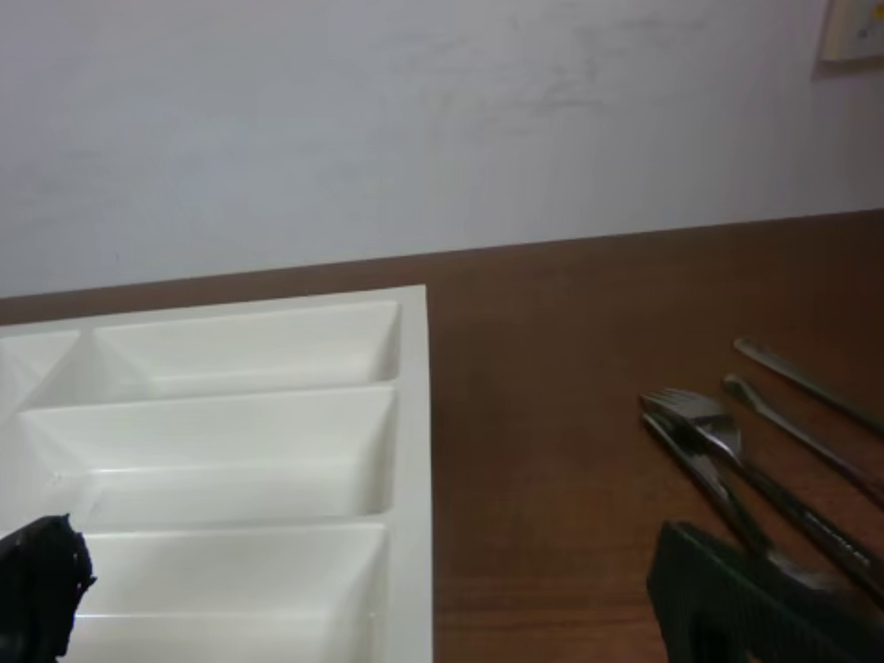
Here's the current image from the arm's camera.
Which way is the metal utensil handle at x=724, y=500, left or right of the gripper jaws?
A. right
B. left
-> A. right
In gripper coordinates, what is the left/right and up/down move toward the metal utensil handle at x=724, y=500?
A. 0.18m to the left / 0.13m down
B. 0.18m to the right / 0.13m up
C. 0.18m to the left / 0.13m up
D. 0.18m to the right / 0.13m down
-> D. 0.18m to the right / 0.13m down
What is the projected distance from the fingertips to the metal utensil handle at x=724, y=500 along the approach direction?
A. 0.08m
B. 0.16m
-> B. 0.16m
